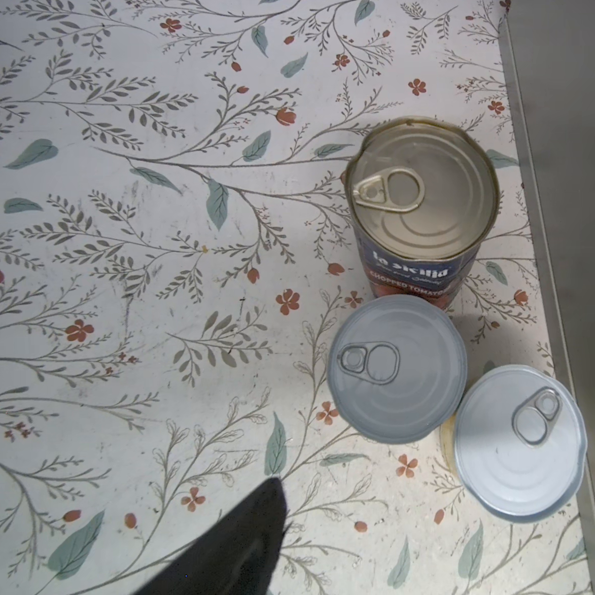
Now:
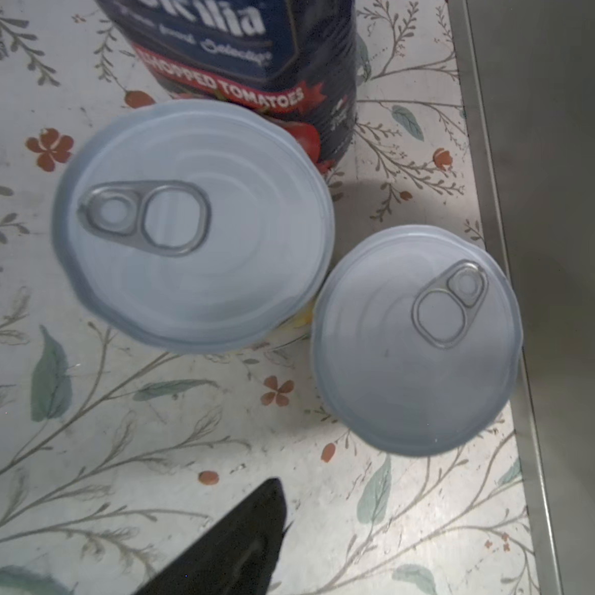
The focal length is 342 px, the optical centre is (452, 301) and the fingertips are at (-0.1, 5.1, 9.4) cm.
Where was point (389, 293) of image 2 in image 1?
[498, 408]
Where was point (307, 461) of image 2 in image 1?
[424, 521]
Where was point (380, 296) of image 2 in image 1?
[492, 410]
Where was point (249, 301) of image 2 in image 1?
[416, 413]
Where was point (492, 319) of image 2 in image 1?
[565, 428]
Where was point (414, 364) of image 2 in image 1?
[514, 457]
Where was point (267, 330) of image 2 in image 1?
[427, 431]
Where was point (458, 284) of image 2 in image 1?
[542, 403]
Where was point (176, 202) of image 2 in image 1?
[383, 352]
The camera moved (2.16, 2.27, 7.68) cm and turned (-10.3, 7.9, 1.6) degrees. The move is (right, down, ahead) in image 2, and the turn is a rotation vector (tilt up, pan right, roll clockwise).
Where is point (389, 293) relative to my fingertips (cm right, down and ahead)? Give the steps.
Same point in image 1: (498, 408)
Lens distortion: small
Without the rotation = (498, 408) rotated by (10.3, -7.9, -1.6) degrees = (452, 342)
Parallax in x = 452 - 389 = 63 px
Pixels from centre = 452 - 452 = 0 px
Depth = (focal length · move right - pixels from centre · move ahead) / parallax = (342 · 2.16 - 0 · 7.68) / 63 = (738.72 - 0) / 63 = 738.72 / 63 = 11.7 cm
Right of the camera = (x - centre x) · depth / focal length = (389 - 452) · 11.7 / 342 = -2.2 cm
Down from the camera = (y - centre y) · depth / focal length = (293 - 301) · 11.7 / 342 = -0.3 cm
Offset = (right, down, depth) - fingertips = (-2.2, -0.3, 11.7) - (-0.1, 5.1, 9.4) = (-2.1, -5.4, 2.3) cm
Is that point where the fingertips would close? no
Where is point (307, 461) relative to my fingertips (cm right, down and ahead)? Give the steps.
Same point in image 1: (424, 521)
Lens distortion: small
Without the rotation = (424, 521) rotated by (10.3, -7.9, -1.6) degrees = (385, 447)
Parallax in x = 385 - 307 = 78 px
Pixels from centre = 385 - 452 = -67 px
Depth = (focal length · move right - pixels from centre · move ahead) / parallax = (342 · 2.16 - (-67) · 7.68) / 78 = (738.72 - (-514.56)) / 78 = 1253.28 / 78 = 16.1 cm
Right of the camera ≈ -6.8 cm
Down from the camera ≈ 7.0 cm
Offset = (right, down, depth) - fingertips = (-6.8, 7.0, 16.1) - (-0.1, 5.1, 9.4) = (-6.7, 1.9, 6.7) cm
Is that point where the fingertips would close? no
